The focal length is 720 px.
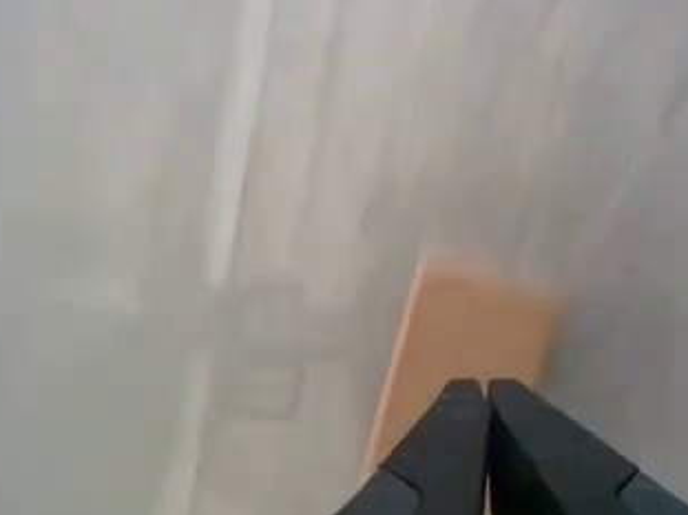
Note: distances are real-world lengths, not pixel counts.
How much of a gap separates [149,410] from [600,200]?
10.9 centimetres

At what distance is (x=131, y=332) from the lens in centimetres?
16.2

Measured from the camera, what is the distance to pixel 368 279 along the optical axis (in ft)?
0.511

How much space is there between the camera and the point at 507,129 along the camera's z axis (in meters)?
0.151

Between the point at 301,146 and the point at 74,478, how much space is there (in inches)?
3.58

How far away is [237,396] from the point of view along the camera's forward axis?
0.524 ft

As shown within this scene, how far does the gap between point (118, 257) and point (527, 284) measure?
89 millimetres

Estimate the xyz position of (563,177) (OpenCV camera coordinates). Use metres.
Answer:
(0.047, -0.017, 0.150)

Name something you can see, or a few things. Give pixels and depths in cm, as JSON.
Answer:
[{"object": "tan block", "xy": [459, 341], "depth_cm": 14.0}]

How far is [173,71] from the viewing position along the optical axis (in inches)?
6.23

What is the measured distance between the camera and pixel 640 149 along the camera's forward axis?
148 mm

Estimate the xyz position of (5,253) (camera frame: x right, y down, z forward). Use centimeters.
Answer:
(-7.4, -0.1, 16.4)

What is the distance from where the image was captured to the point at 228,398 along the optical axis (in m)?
0.160

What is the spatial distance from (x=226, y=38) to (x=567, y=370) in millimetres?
102

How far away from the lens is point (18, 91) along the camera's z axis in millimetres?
162
